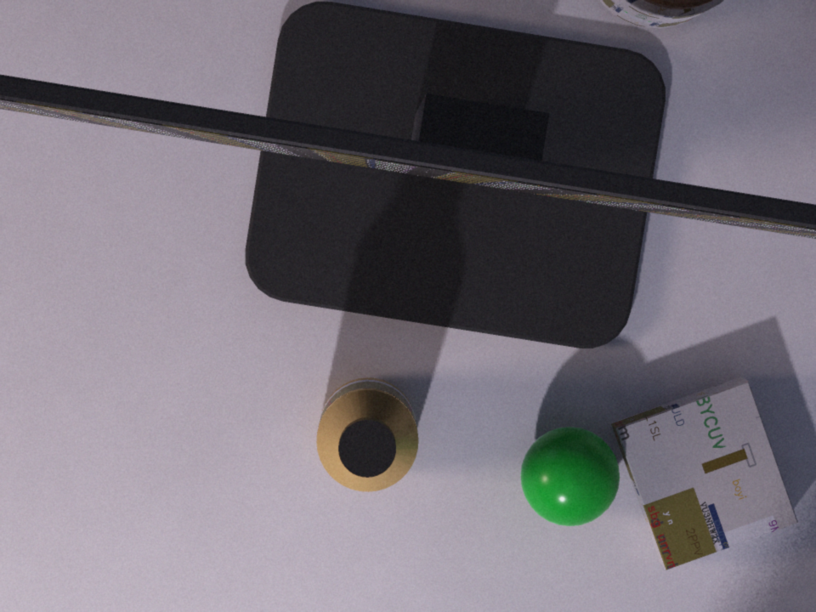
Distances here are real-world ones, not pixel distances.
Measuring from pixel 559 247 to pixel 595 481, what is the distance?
5.30 inches

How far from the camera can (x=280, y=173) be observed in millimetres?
1258

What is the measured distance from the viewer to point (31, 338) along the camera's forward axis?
1270 mm

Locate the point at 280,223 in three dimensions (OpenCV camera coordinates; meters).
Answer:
(-0.071, -0.046, 1.259)

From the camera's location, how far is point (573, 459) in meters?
1.226

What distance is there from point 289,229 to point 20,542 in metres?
0.235

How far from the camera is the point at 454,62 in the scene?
49.44 inches

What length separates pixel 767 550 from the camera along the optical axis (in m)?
1.283

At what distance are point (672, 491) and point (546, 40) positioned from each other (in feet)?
0.858

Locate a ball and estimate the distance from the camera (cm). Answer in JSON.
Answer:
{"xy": [569, 476], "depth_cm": 122.4}

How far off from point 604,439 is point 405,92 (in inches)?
8.94

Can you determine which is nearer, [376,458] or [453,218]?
[376,458]

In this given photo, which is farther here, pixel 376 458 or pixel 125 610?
pixel 125 610

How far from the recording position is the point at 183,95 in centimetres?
126.5

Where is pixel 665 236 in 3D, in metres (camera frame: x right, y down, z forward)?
(0.146, -0.039, 1.273)

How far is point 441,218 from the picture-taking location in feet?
4.134

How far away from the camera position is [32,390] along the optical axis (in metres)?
1.272

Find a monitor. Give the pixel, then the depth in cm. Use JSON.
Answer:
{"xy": [437, 223], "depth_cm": 126.0}
